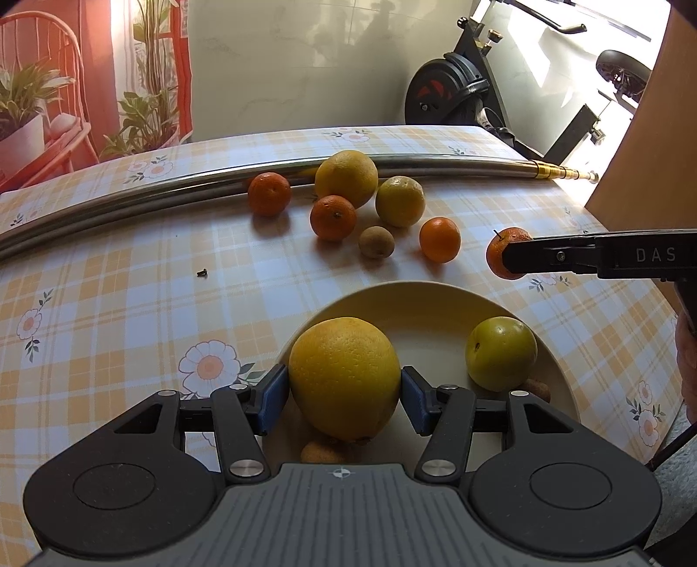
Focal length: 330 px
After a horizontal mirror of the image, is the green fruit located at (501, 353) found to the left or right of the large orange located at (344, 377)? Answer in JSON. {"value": "left"}
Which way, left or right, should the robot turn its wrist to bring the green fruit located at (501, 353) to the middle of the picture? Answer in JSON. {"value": "right"}
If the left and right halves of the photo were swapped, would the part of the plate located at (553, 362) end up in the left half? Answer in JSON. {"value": "yes"}
